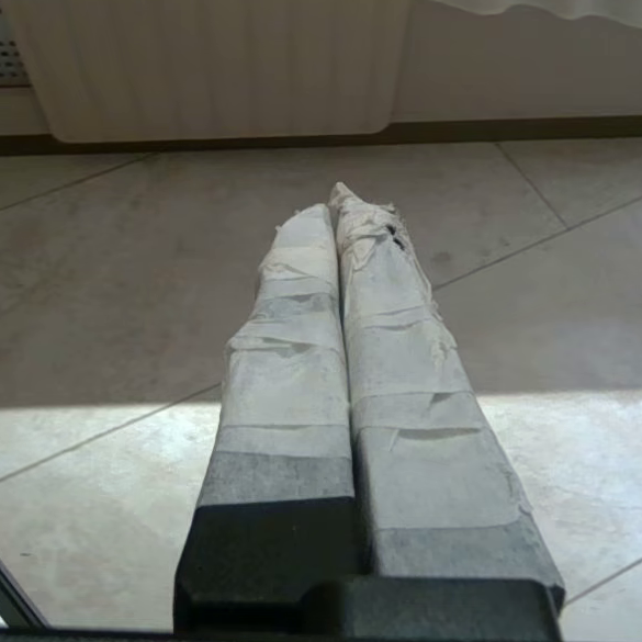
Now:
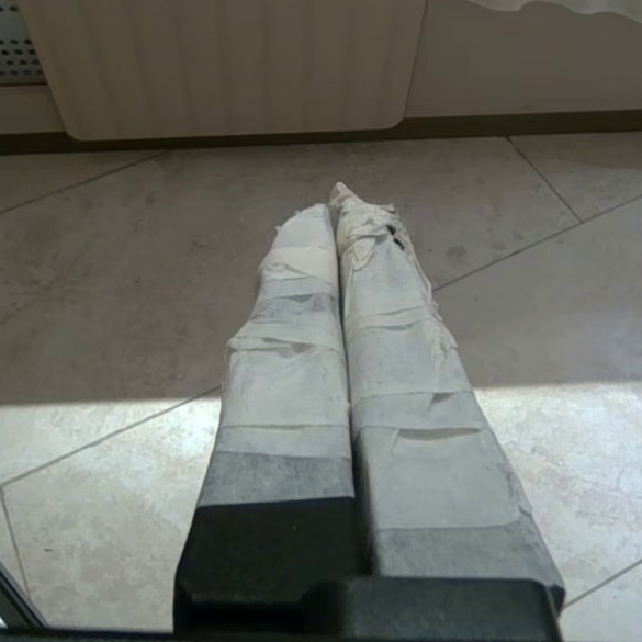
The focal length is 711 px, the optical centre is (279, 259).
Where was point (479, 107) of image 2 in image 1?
[466, 112]
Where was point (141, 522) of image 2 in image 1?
[118, 528]
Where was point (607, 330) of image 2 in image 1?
[592, 338]
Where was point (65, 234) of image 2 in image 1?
[50, 237]
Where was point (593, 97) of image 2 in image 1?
[581, 103]
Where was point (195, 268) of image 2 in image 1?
[179, 272]
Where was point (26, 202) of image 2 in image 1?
[12, 204]
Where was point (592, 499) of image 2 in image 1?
[572, 509]
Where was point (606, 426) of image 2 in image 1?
[588, 435]
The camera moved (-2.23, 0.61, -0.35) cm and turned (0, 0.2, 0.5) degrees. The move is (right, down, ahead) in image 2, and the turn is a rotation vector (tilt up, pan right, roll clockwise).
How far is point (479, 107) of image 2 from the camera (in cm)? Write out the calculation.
Match in image 1: (466, 112)
Lens distortion: small
With the camera's turn undone = (466, 112) rotated by (0, -0.2, -0.5) degrees = (462, 111)
Parallax in x = 462 − 479 = -17 px
Pixels from centre = 462 − 279 = 183 px
Depth = (focal length × move right − pixels from centre × move ahead) / parallax = (711 × (-2.23) − 183 × (-0.35)) / (-17) = (-1585.53 − (-64.05)) / (-17) = -1521.48 / (-17) = 89.5 cm
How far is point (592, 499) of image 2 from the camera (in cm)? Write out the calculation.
Match in image 1: (572, 509)
Lens distortion: small
With the camera's turn undone = (572, 509) rotated by (0, -0.2, -0.5) degrees = (571, 506)
Parallax in x = 571 − 592 = -21 px
Pixels from centre = 571 − 279 = 292 px
Depth = (focal length × move right − pixels from centre × move ahead) / parallax = (711 × (-2.23) − 292 × (-0.35)) / (-21) = (-1585.53 − (-102.2)) / (-21) = -1483.33 / (-21) = 70.6 cm
